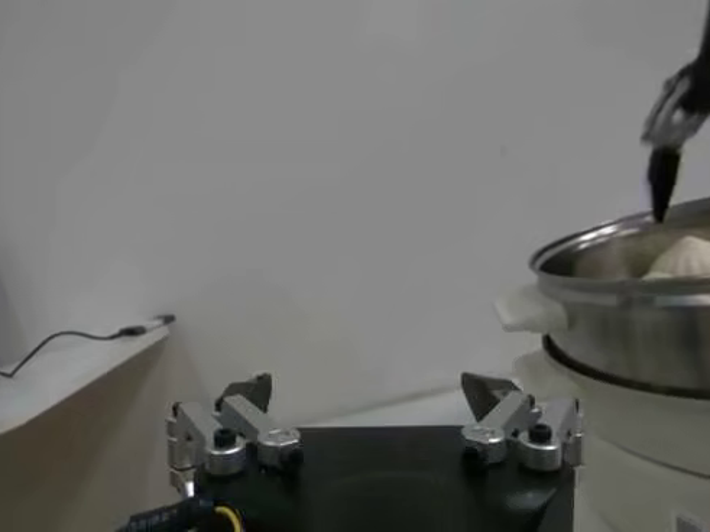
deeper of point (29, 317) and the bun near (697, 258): point (29, 317)
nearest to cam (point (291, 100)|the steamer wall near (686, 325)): steamer wall near (686, 325)
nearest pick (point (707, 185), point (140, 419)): point (707, 185)
